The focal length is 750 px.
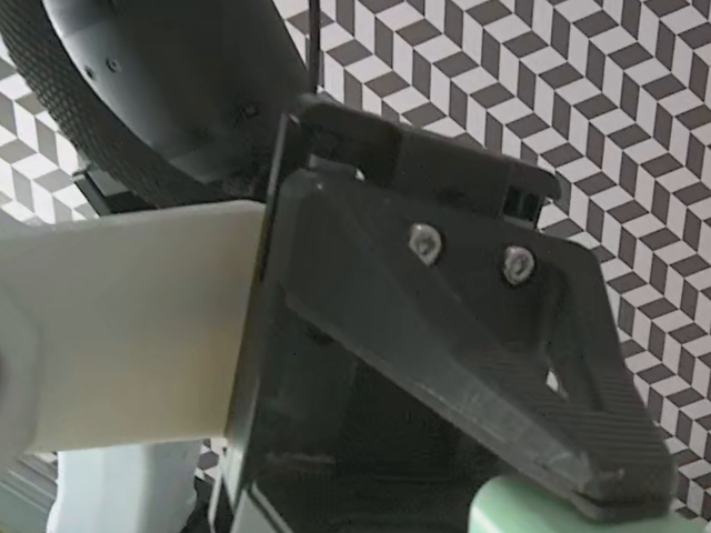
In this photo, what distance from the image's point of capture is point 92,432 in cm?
16.3

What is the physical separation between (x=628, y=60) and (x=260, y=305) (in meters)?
0.55

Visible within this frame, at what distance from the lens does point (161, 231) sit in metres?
0.16

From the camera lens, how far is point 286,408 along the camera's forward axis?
0.551ft

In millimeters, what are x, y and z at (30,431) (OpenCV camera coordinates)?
(-57, 29, 147)

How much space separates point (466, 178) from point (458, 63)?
49.9cm

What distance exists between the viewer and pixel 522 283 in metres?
0.17

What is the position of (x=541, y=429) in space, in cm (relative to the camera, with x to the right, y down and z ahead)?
(2.7, 2.2, 10.2)

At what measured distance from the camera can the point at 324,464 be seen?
173mm

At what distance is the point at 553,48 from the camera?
0.64 m

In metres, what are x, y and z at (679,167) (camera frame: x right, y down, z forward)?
(0.293, -0.083, 0.636)

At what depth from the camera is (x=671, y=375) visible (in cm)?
67.5

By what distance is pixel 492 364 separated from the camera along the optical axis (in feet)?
0.38

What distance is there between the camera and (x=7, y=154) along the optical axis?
73.3 cm

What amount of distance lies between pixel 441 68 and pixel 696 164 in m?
0.24

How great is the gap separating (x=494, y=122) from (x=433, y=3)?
10.3 centimetres
